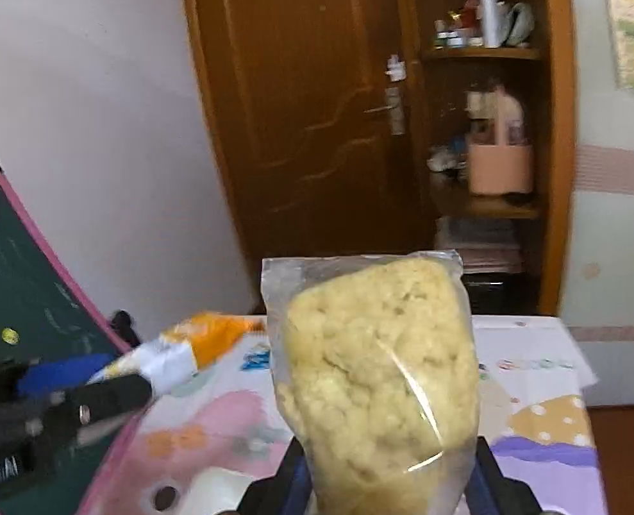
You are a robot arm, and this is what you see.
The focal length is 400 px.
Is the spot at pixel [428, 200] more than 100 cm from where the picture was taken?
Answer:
Yep
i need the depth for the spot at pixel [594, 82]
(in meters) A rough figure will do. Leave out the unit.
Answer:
0.66
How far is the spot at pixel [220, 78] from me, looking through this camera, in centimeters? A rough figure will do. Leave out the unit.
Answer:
156
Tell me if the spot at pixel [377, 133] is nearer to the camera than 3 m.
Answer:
Yep
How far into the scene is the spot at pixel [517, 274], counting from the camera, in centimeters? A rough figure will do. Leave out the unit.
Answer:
115
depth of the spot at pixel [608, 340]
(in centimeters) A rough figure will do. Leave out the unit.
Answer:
92
